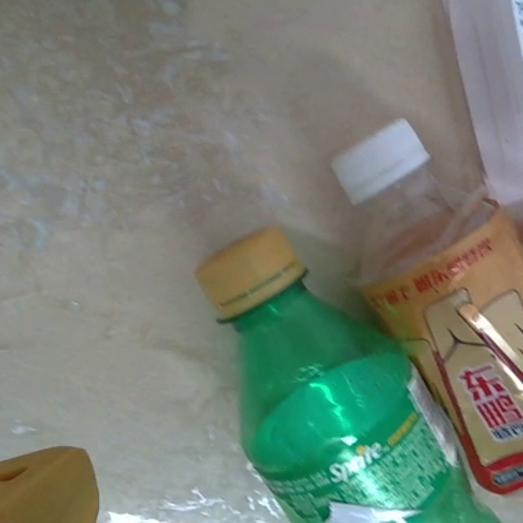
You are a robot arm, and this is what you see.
In standard image coordinates, is the x value of the orange-label bottle at (479, 355) less than half the image width?
no
Suppose the orange-label bottle at (479, 355) and the green bottle at (355, 452) trade spots. Would the orange-label bottle at (479, 355) then be the one farther left in the image?
yes
